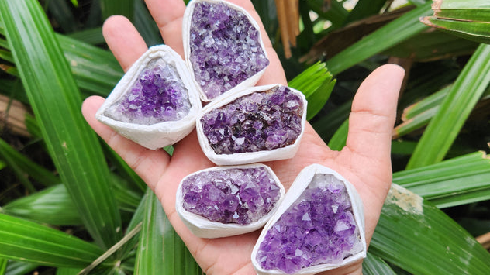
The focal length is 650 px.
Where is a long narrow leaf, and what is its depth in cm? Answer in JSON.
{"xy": [57, 105], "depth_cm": 36.2}
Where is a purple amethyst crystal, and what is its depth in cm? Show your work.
Position in the image: (312, 229)
Opposite edges: (263, 269), (348, 196)
Size in the image = √((348 − 263)² + (269 − 196)²) = 112 px
True size ≈ 5.8 cm
Depth = focal length × true size / size in the image = 650 × 5.8 / 112 = 33.7 cm
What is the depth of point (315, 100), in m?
0.375
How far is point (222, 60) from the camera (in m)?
0.377
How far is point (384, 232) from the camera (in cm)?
35.7
